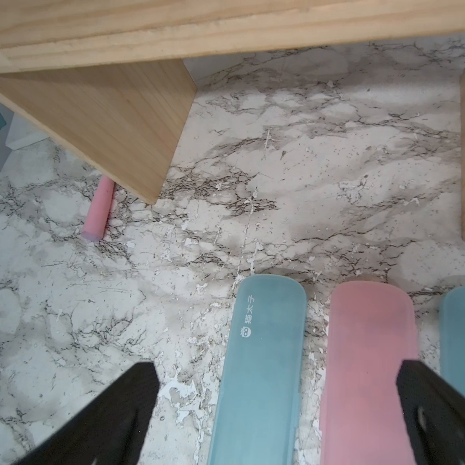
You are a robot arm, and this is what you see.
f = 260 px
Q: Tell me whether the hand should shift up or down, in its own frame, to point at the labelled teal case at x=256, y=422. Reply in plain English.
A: For pointing at the labelled teal case at x=256, y=422, the required vertical shift in gripper coordinates is down.
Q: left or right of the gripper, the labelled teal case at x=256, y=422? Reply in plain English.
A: With respect to the fingers, the labelled teal case at x=256, y=422 is located on the left.
